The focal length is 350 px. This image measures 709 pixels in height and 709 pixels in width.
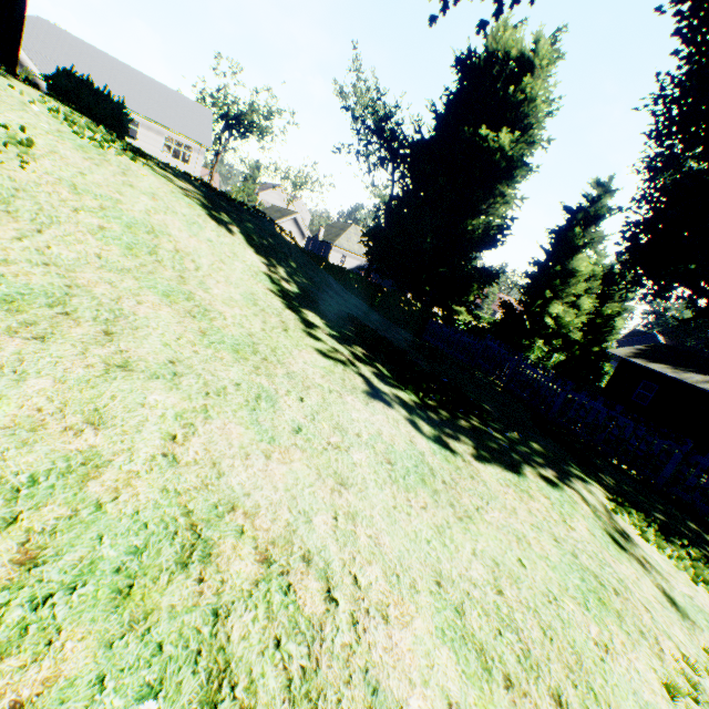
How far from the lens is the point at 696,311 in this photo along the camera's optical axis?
21906mm

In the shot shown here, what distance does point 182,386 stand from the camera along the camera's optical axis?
2287mm

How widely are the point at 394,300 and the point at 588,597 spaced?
23195mm

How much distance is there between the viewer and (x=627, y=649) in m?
2.18

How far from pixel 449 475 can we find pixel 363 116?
33795 mm

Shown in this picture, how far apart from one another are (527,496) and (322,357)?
257 cm

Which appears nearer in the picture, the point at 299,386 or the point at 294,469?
the point at 294,469

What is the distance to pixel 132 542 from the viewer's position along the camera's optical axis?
1.37 meters

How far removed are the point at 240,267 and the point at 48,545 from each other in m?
4.76

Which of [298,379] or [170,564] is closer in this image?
[170,564]

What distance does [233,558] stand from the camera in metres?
1.49

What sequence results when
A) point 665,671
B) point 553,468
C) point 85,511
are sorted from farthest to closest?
point 553,468 → point 665,671 → point 85,511

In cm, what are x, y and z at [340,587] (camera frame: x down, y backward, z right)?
(105, -160, -6)

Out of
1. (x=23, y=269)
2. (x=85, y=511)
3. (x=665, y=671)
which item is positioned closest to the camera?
(x=85, y=511)

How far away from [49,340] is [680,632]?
4801 millimetres

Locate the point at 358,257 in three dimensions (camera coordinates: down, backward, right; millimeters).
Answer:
(-16526, -60438, 661)

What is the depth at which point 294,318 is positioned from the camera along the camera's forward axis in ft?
16.2

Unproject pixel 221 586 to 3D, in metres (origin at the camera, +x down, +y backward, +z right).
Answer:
(0.89, -1.36, -0.51)

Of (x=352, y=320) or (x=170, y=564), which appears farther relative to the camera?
(x=352, y=320)

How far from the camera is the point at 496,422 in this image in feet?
18.5

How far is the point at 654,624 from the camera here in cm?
252

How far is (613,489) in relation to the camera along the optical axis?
5680 mm

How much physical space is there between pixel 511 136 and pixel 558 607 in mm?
32578
